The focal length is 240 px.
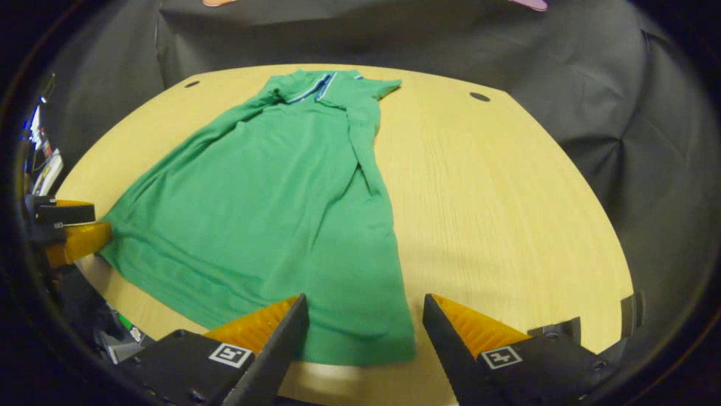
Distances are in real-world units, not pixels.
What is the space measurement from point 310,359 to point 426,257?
0.437 feet

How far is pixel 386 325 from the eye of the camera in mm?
151

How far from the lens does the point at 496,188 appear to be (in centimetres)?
25.3

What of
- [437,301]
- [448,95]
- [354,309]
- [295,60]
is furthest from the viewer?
[295,60]

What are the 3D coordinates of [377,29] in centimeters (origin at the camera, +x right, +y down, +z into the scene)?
(4.3, -56.2, 50.2)

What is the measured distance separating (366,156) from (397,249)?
0.426 feet

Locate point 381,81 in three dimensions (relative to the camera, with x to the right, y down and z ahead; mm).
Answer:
(44, -301, 454)

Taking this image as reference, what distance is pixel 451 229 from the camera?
21.2 centimetres

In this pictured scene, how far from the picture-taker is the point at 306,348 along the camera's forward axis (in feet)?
0.442

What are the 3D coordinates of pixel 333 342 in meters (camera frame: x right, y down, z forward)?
(-0.020, 0.113, 0.140)

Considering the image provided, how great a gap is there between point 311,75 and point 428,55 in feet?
1.178

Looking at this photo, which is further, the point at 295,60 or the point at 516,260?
the point at 295,60

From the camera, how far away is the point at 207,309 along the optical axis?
0.141m

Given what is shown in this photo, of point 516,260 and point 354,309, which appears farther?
point 516,260

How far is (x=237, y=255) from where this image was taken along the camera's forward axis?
0.178 meters

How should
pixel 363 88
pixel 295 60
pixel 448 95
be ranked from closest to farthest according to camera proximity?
pixel 363 88, pixel 448 95, pixel 295 60

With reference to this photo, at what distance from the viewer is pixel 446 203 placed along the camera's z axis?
0.772ft

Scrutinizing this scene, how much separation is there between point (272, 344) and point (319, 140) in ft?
0.875

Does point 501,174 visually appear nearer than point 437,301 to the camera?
No

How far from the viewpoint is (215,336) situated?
80mm

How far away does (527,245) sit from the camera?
0.652ft

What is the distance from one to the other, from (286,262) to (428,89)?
50.4 centimetres

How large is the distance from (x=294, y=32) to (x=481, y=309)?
854 millimetres
